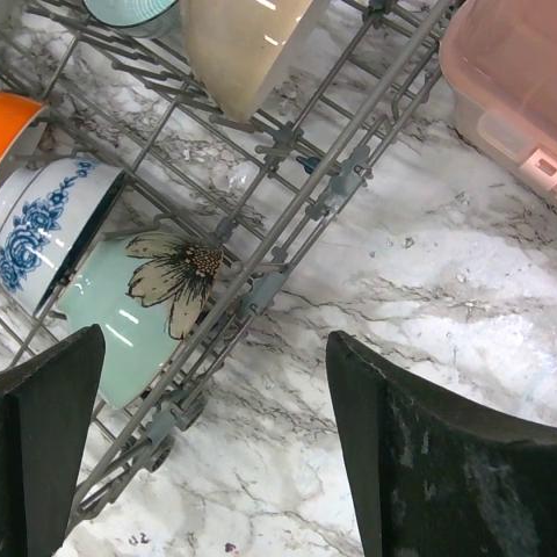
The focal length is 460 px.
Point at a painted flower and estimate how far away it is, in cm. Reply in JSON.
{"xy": [178, 277], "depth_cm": 24.3}
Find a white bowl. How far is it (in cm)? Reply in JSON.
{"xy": [46, 211], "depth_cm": 26.2}
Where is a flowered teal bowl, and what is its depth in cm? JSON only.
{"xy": [145, 284], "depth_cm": 24.0}
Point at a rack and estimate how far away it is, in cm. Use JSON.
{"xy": [279, 150], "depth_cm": 30.0}
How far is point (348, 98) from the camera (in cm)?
32.8
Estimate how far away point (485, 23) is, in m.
0.187
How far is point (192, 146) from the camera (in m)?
0.370
